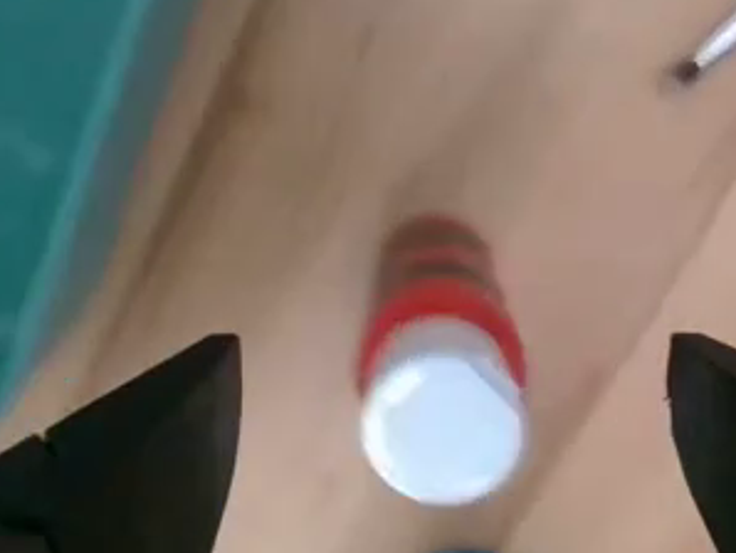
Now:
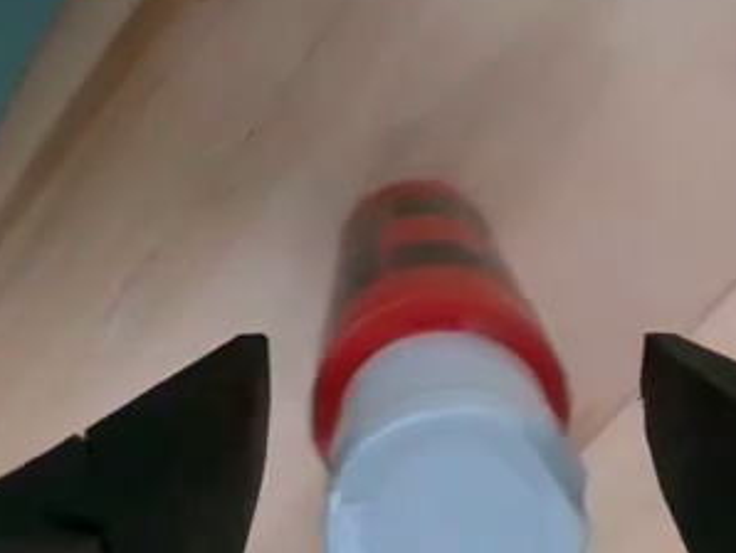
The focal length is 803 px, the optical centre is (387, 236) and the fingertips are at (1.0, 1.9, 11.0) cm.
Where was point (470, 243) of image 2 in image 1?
[463, 258]
